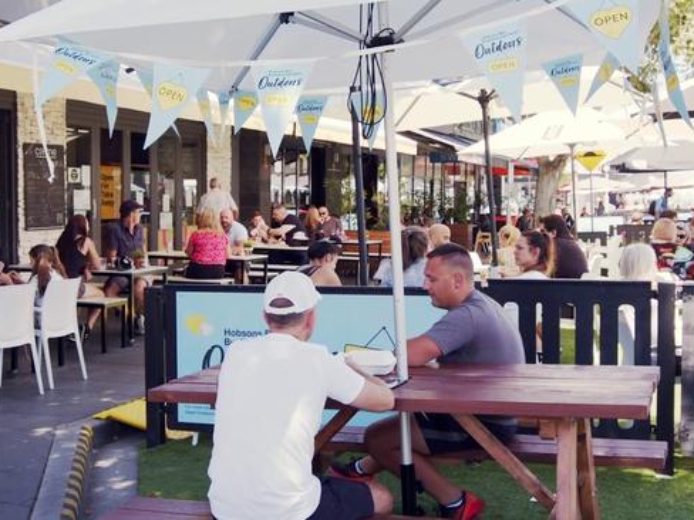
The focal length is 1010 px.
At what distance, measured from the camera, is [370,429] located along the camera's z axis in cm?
470

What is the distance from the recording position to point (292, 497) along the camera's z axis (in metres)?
3.36

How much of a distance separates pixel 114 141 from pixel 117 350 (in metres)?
7.36

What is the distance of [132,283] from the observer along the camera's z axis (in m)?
10.4

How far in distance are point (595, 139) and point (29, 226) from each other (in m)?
7.70

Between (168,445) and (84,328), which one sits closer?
(168,445)

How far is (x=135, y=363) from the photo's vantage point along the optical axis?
9.41m

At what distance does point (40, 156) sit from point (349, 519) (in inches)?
460

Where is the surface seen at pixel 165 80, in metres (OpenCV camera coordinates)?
(-0.87, -0.86, 4.82)

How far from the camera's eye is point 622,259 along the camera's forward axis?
725cm

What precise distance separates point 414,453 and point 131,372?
4.90m

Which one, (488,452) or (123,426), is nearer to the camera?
(488,452)

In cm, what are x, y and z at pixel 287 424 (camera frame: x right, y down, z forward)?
(-20, 54, 333)

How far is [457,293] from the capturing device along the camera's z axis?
15.0 ft

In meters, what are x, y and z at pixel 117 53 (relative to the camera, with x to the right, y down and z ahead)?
(-1.13, -1.02, 4.93)

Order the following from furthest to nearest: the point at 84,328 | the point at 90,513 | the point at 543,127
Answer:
1. the point at 543,127
2. the point at 84,328
3. the point at 90,513

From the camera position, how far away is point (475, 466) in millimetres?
5889

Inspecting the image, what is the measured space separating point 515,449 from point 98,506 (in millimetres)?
2276

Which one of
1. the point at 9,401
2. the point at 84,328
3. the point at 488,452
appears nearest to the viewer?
the point at 488,452

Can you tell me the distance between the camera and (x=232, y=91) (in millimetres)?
6566

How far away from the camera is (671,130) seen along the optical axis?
1556cm

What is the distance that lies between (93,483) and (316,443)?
1984 mm
